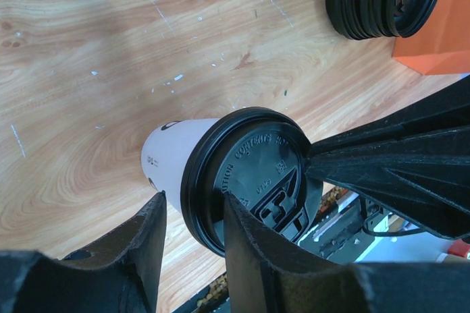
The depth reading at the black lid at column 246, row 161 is 0.151 m.
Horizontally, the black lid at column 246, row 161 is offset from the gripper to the right.
